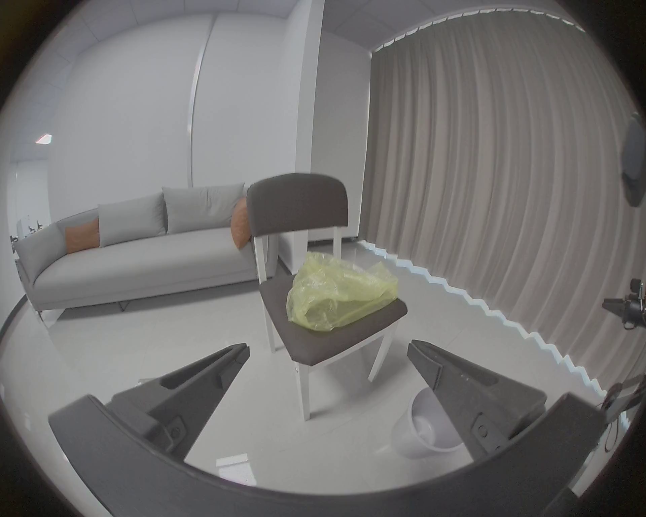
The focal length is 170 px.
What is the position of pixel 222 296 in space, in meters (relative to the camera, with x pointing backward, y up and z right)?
(-1.171, -0.274, -0.755)

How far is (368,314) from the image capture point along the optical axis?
18.03 inches

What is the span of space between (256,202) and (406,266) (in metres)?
1.768

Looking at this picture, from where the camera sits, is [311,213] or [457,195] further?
[457,195]

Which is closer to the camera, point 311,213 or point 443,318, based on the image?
point 311,213

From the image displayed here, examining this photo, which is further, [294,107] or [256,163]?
[256,163]

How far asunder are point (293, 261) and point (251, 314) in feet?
1.723

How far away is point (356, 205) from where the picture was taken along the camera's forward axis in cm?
230.8

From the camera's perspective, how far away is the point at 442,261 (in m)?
1.470

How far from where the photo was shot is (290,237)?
132.6 cm

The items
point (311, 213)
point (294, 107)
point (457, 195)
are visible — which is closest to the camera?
point (311, 213)

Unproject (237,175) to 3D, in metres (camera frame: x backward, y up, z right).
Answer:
(-1.513, 0.834, -0.860)

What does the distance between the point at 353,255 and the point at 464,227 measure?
1213 mm

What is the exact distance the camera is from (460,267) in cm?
129.4

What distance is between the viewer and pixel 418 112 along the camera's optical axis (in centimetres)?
129.8

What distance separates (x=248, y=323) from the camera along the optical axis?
950 mm

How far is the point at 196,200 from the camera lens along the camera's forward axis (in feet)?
3.898

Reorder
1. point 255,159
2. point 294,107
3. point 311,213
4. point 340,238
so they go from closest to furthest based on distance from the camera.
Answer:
1. point 311,213
2. point 340,238
3. point 294,107
4. point 255,159

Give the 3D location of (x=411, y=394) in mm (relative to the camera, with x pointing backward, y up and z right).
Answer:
(-588, -589, 383)

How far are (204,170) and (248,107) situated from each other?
76.3 centimetres

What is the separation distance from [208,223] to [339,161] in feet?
5.303

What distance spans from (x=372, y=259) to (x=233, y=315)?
1549 mm

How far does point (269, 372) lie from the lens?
68.2cm
